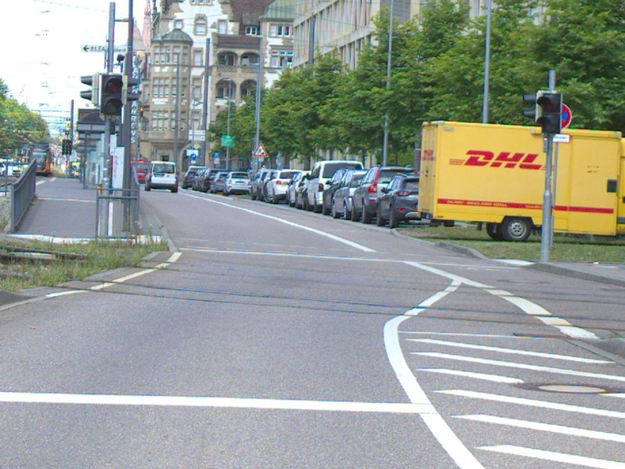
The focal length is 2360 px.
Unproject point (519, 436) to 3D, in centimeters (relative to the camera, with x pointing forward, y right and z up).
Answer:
(1315, 114, -111)

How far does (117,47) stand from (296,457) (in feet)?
114

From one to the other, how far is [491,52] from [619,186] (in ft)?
57.4

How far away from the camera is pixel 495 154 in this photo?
56488mm

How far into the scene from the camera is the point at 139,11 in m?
43.0

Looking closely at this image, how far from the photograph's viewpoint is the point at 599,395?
51.2ft

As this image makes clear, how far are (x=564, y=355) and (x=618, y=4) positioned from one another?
44126mm

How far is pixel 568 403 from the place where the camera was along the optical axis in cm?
1497

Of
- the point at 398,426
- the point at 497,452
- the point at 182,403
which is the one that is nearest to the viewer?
the point at 497,452

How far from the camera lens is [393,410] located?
1422 centimetres

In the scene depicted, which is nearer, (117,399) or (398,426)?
(398,426)

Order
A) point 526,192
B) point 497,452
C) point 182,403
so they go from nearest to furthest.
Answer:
point 497,452, point 182,403, point 526,192

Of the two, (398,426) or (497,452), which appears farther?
(398,426)

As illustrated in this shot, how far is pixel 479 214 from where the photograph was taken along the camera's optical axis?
56.4 meters

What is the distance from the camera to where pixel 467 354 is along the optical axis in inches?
732

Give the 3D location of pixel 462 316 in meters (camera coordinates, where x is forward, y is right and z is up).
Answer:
(23.88, 1.51, -0.82)

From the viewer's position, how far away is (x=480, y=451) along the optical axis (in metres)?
12.3

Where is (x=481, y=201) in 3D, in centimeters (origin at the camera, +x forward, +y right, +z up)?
(5649, 403, 79)

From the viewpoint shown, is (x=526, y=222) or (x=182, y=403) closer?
(x=182, y=403)

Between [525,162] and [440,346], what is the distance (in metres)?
37.4

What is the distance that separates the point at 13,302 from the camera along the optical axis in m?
21.9

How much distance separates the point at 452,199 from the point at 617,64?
26.4 feet

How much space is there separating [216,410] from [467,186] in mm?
42855
